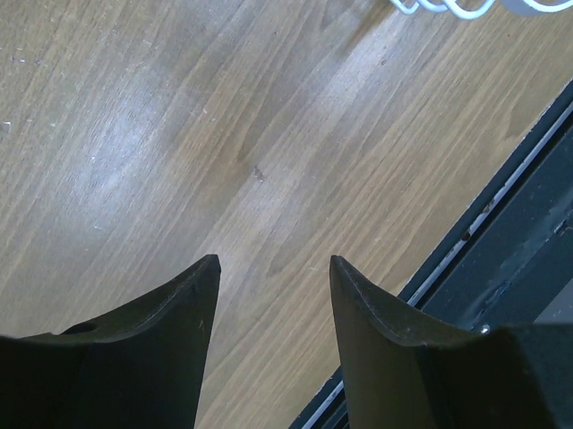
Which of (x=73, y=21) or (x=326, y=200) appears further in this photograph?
(x=326, y=200)

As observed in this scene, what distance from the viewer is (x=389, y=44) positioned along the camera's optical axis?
0.770 feet

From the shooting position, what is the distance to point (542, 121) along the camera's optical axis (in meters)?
0.28

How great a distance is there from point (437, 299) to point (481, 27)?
0.22 m

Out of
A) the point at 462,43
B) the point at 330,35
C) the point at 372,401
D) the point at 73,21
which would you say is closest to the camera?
the point at 372,401

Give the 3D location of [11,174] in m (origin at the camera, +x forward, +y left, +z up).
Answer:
(0.209, 0.168, 0.027)

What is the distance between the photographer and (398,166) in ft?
0.87

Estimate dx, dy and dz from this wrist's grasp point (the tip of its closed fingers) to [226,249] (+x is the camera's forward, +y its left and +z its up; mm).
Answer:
(107, 39, -4)

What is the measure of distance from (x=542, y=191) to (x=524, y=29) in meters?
0.14

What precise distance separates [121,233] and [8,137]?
8.4cm

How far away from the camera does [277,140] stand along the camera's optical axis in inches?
9.41

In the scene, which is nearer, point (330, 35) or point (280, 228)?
point (330, 35)

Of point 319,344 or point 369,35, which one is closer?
point 369,35

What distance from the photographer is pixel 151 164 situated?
22.6 centimetres

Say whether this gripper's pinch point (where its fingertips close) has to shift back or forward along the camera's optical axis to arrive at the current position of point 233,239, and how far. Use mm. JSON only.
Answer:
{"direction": "forward", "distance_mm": 106}

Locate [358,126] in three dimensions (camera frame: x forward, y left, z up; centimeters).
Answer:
(24.9, -4.9, 6.6)

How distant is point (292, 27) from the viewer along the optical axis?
0.22 m

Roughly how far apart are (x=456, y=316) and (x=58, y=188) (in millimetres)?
342

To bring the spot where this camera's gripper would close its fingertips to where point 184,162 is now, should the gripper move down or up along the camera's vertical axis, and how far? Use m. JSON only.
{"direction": "up", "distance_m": 0.056}

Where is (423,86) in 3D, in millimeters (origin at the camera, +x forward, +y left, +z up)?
(250, -97, 95)

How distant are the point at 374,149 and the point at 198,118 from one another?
12.6 centimetres

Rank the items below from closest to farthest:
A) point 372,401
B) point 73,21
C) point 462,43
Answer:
1. point 372,401
2. point 73,21
3. point 462,43

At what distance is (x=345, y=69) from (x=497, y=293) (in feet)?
0.84

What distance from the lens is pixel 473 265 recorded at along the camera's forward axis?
12.51 inches

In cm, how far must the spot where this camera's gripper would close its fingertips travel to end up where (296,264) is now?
12.6

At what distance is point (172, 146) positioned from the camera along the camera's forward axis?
0.23 metres

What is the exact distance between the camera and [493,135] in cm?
27.6
